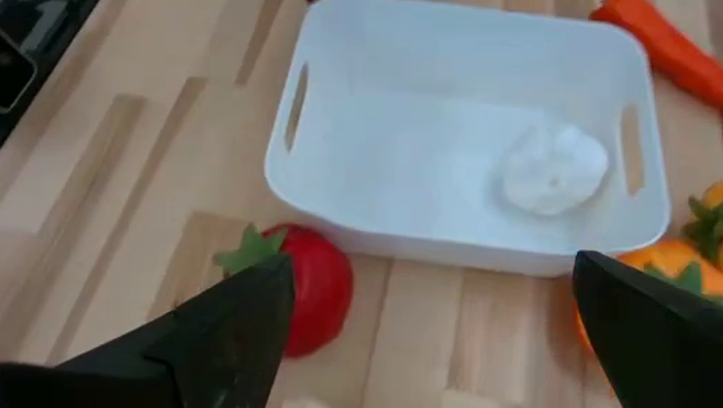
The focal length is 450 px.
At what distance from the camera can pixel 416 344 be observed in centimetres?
26.0

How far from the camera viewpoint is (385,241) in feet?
0.760

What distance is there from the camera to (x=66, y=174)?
12.17 inches

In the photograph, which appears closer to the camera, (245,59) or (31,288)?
(31,288)

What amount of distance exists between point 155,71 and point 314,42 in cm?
14.8

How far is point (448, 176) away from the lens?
30.0 cm

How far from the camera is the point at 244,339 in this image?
8.1 cm

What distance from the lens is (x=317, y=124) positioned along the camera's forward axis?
30.2cm

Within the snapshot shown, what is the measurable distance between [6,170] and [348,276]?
0.247 m

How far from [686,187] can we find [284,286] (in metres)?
0.315

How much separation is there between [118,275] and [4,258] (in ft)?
0.234

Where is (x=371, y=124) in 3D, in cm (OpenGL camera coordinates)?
(0.8, 5.6, -31.8)

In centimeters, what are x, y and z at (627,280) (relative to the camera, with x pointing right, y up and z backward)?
(5.1, -1.5, -8.3)

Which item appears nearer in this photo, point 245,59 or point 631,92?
point 631,92

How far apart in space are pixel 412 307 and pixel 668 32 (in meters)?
0.281

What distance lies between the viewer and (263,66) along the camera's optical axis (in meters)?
0.343

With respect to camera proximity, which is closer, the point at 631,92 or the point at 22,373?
the point at 22,373

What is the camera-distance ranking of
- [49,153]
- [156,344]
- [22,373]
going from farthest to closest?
[49,153], [156,344], [22,373]

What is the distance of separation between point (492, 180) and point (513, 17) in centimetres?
10.3

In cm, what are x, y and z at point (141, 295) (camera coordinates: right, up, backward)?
(-13.0, -5.4, -27.6)

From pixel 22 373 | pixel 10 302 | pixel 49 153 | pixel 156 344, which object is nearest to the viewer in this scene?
pixel 22 373

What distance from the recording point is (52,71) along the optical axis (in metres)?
0.343

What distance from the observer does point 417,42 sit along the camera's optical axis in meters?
0.285
